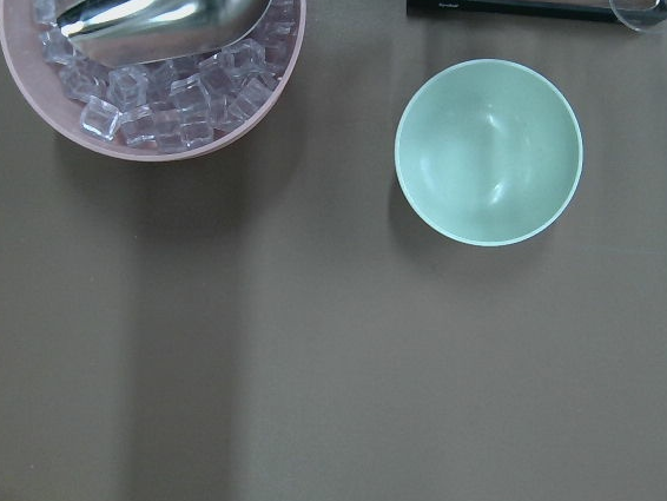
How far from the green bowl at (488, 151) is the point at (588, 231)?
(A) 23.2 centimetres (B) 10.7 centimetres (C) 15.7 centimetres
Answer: B
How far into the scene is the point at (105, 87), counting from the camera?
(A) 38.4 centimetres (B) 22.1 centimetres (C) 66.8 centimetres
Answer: A
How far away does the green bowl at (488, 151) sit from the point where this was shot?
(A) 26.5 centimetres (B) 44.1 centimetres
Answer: B
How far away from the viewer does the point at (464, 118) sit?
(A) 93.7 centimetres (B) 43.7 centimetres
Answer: B
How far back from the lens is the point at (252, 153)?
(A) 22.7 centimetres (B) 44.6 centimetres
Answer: B
